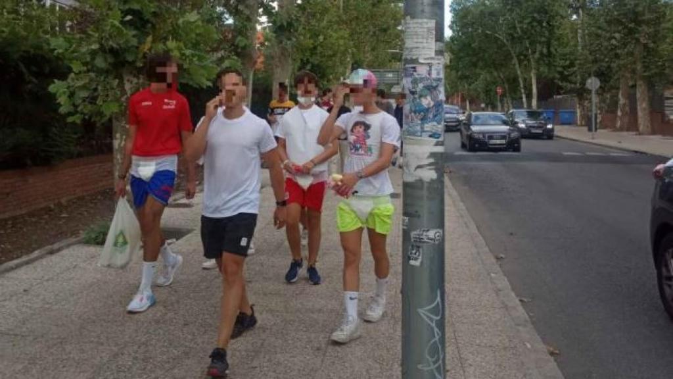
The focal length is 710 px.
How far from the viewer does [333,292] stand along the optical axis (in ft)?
20.3

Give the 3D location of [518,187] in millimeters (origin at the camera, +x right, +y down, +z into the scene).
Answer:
(3800, -48, 14898)

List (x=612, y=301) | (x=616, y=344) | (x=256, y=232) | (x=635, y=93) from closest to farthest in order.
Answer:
1. (x=616, y=344)
2. (x=612, y=301)
3. (x=256, y=232)
4. (x=635, y=93)

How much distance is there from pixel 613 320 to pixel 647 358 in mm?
836

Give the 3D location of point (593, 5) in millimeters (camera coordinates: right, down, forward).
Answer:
(13550, -9699, 37750)

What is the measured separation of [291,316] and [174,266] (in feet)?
4.62

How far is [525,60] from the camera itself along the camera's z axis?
57875mm

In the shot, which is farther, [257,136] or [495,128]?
[495,128]

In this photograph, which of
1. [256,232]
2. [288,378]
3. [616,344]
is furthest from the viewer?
[256,232]

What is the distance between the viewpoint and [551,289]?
6855mm

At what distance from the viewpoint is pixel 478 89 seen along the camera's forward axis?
7538cm

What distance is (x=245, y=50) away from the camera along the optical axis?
11.3 metres

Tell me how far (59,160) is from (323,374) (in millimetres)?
7330

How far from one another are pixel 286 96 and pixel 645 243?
519 cm

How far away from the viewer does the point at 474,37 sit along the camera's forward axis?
61.4m

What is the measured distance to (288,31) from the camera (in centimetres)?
1174

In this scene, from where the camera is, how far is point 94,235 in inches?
314

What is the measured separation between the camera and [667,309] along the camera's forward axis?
579 cm

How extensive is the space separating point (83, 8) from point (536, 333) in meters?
8.76

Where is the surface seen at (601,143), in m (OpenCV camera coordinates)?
(11.60, -2.03, 31.28)

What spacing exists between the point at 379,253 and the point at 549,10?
49163 millimetres

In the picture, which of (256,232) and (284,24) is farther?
(284,24)

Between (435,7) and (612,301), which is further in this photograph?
(612,301)
